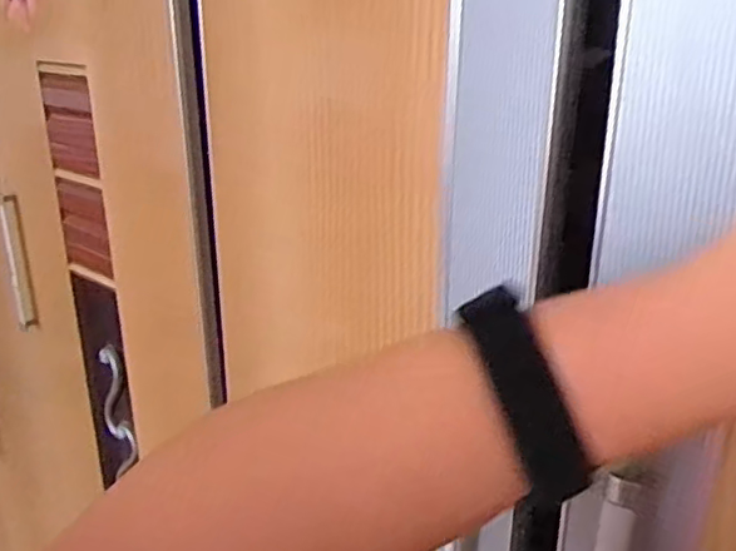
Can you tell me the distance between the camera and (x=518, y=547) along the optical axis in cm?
40.1

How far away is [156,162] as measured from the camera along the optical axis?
27.90 inches

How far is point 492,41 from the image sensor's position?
352 mm

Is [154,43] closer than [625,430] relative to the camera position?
No

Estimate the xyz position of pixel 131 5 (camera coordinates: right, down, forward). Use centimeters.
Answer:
(-20.8, -23.7, 62.5)

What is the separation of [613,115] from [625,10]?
4.2 cm

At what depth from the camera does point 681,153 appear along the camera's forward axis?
1.027 feet

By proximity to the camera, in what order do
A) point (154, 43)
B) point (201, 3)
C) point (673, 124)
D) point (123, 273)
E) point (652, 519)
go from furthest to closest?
point (123, 273), point (154, 43), point (201, 3), point (652, 519), point (673, 124)

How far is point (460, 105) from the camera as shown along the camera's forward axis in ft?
1.181

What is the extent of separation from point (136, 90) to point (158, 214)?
130mm

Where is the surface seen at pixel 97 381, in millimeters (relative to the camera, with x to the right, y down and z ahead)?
(-328, 128, 858)

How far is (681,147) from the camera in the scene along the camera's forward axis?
0.312 meters

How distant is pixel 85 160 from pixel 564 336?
75.3 cm

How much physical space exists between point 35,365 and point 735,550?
1.263 metres

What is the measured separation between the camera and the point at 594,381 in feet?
0.739

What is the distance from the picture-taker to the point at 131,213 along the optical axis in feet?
2.363

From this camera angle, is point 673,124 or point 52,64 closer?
point 673,124

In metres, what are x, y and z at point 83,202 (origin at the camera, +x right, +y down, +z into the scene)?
(-0.339, -0.087, 0.843)

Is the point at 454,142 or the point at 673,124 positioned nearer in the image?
the point at 673,124

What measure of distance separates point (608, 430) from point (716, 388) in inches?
1.34

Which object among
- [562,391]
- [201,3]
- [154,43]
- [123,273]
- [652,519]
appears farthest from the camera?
[123,273]

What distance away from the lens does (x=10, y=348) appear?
4.166ft

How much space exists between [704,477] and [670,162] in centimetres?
14.4
